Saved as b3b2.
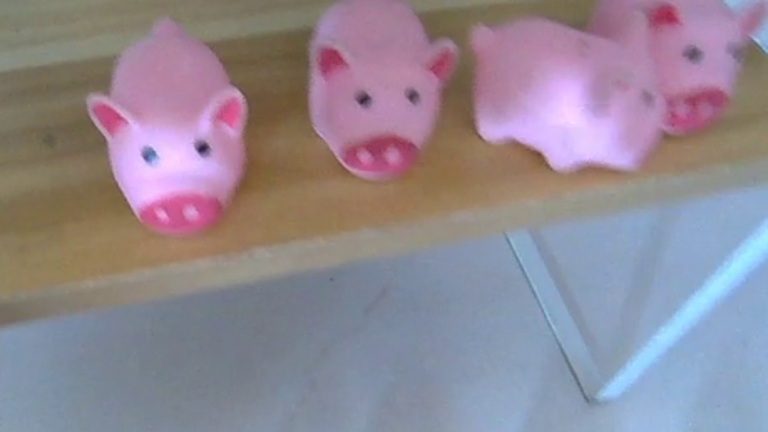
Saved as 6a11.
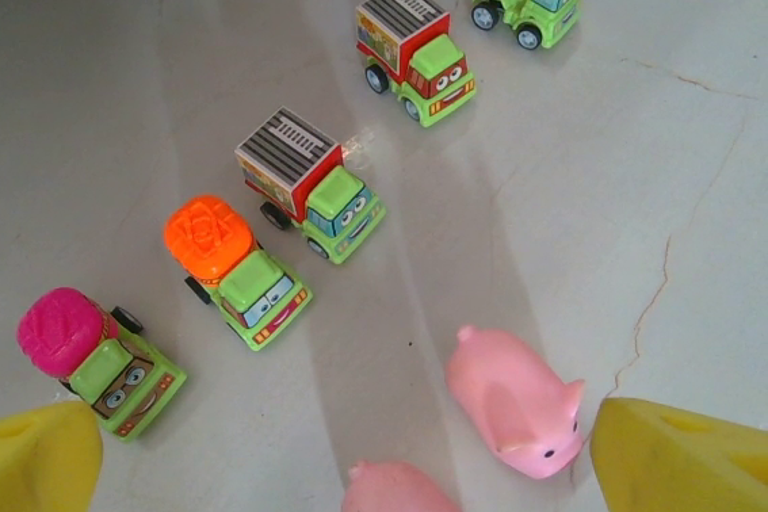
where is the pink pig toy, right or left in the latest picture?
right

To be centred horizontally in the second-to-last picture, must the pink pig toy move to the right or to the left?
right

